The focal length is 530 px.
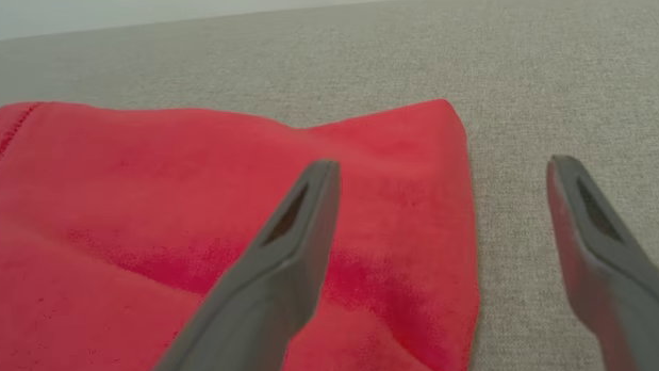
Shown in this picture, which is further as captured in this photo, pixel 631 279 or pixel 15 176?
pixel 15 176

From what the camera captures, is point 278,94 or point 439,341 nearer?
point 439,341

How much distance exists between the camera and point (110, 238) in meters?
0.191

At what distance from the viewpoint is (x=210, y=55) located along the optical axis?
38.0 cm

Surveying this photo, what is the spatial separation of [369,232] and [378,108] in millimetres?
118

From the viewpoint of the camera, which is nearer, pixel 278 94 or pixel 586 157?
pixel 586 157

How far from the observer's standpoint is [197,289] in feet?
0.568

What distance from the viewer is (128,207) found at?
201 mm

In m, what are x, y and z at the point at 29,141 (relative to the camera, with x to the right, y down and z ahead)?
(-0.122, -0.019, 0.250)

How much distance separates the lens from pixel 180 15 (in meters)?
0.689

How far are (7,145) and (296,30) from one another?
204 millimetres

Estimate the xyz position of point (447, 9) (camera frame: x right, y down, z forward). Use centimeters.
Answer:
(8.5, -13.0, 36.8)

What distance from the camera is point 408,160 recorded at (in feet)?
0.602

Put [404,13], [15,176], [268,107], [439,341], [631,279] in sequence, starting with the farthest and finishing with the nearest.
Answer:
[404,13] > [268,107] > [15,176] > [439,341] > [631,279]

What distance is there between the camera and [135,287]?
0.171m

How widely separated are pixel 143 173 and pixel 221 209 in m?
0.043

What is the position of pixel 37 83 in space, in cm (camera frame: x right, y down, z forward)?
(-19.6, -7.1, 41.0)

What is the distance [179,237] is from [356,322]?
6.7 cm

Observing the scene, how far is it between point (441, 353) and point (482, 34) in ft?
0.752

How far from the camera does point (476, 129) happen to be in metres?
0.236

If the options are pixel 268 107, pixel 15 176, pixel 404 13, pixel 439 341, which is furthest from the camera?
pixel 404 13

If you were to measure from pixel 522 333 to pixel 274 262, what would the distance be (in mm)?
107

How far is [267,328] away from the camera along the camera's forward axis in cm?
8.0
